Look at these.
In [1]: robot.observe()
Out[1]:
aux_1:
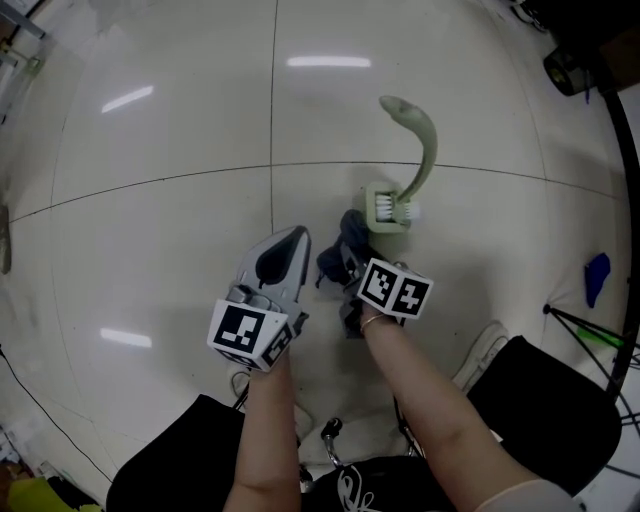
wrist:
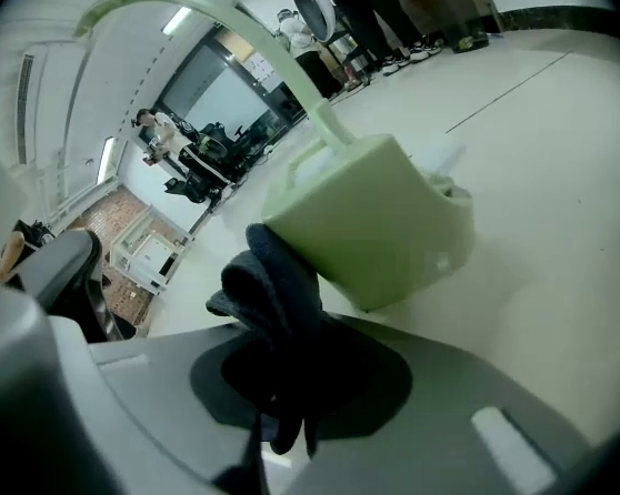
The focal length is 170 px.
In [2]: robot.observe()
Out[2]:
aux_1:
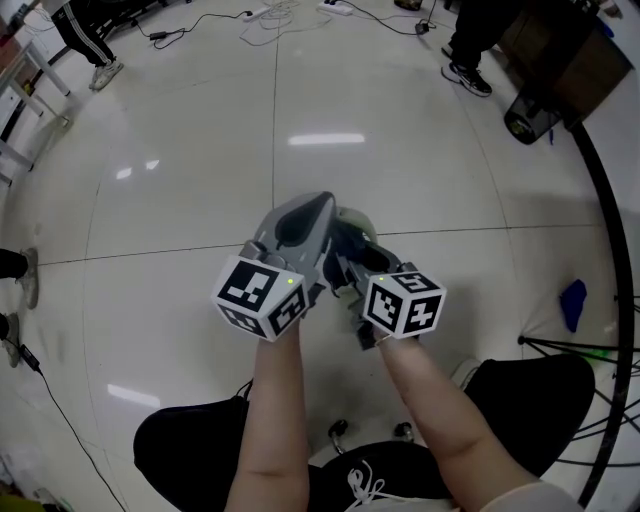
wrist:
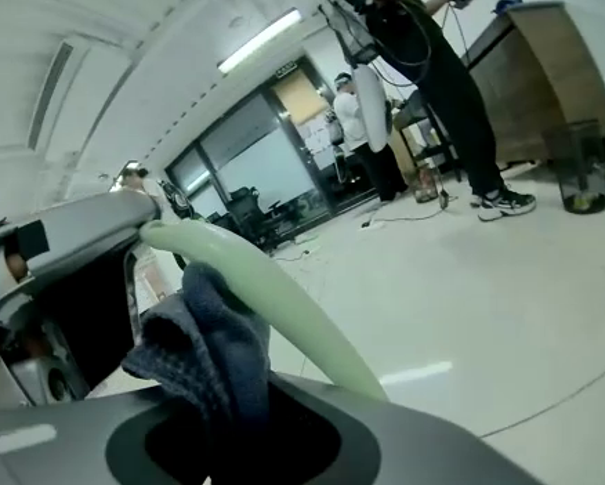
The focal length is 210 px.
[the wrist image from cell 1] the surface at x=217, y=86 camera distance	6.6 feet
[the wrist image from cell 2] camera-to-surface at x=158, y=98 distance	7.6 feet
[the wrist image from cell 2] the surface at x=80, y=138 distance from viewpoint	5.2 feet
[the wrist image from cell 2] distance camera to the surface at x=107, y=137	6.9 feet
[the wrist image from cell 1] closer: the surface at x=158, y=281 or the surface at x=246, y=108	the surface at x=158, y=281
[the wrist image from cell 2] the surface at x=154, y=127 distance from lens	9.1 feet
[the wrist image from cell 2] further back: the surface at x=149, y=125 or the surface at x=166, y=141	the surface at x=166, y=141
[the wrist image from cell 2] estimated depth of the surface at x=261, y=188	11.7 feet
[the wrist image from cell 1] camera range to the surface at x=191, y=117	7.7 feet
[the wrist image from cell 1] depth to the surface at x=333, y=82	5.2 feet
